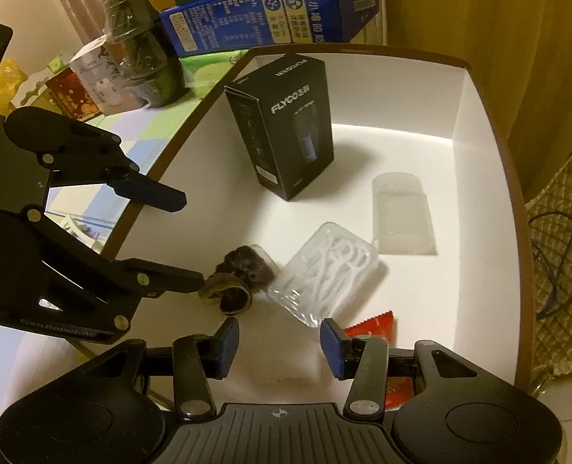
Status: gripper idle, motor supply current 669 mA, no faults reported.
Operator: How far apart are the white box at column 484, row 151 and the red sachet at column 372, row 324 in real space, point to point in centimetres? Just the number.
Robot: 16.6
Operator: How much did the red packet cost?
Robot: The photo doesn't show what the red packet cost, so I can't tell.
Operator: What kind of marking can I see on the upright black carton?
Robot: White printed lettering
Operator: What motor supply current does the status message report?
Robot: 669 mA
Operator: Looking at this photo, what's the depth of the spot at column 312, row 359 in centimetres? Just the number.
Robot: 20.9
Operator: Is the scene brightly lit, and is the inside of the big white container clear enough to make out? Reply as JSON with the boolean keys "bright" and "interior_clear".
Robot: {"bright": true, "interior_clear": true}
